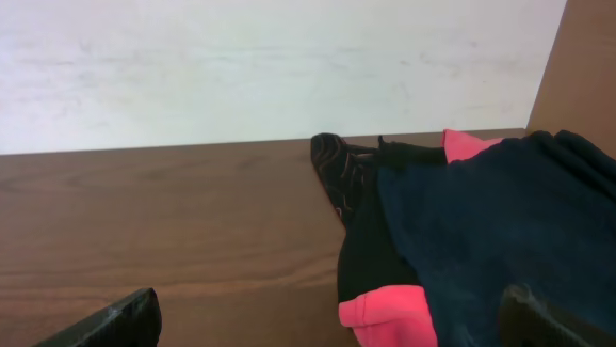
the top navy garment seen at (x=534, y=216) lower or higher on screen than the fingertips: Higher.
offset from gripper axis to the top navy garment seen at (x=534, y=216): 21.7 cm to the right and 10.4 cm down.
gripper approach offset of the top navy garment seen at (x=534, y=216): 24.6 cm.
